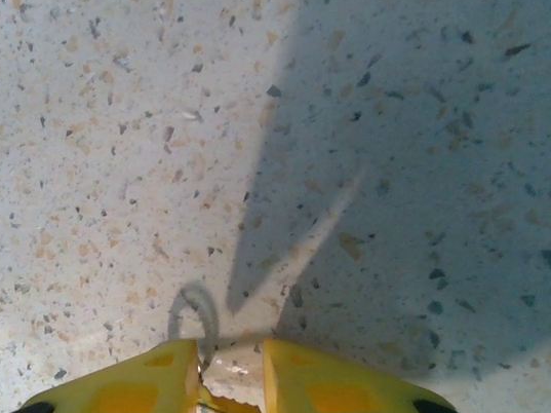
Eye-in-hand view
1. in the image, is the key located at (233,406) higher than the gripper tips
No.
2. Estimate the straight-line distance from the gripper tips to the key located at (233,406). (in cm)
1.6 cm from the fingertips.
